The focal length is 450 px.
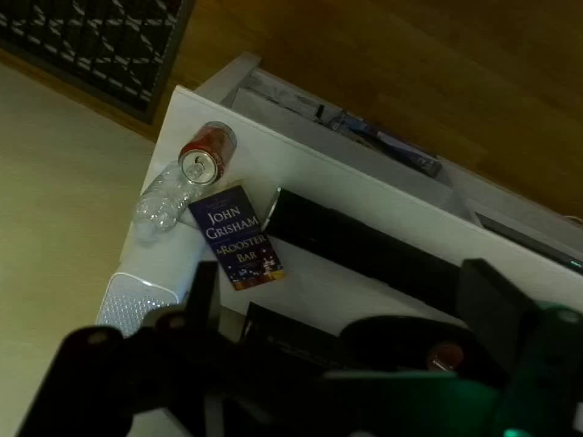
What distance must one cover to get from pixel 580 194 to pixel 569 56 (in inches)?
16.05

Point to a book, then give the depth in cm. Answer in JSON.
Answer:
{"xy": [236, 237], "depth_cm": 77.3}

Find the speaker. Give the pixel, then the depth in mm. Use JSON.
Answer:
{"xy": [361, 247], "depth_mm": 699}

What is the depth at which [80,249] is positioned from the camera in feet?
4.073

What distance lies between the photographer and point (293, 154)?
2.339ft

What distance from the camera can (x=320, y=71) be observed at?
1.280 meters

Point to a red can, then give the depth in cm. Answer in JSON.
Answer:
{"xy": [209, 151], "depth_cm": 60.5}

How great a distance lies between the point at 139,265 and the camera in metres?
0.687

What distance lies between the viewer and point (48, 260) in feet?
3.879

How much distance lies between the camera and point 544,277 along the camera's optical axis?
77.0 cm

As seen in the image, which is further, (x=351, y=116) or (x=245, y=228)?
(x=351, y=116)

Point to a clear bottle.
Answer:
[164, 196]

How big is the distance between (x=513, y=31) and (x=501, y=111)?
208mm

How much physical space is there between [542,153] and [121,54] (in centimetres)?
126.0

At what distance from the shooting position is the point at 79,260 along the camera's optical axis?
1.221 m

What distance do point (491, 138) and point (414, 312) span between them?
0.722 metres

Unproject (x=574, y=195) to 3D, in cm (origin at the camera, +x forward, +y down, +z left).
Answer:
(137.9, -6.9, -82.5)

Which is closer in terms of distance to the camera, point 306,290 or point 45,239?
point 306,290

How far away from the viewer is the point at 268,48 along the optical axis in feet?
4.145

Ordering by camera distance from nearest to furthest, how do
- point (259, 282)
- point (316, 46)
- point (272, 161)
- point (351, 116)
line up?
point (272, 161) < point (259, 282) < point (351, 116) < point (316, 46)

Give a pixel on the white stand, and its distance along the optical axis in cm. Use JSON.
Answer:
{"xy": [316, 155], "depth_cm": 70.9}

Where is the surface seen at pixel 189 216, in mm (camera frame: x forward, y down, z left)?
(778, -4, 182)
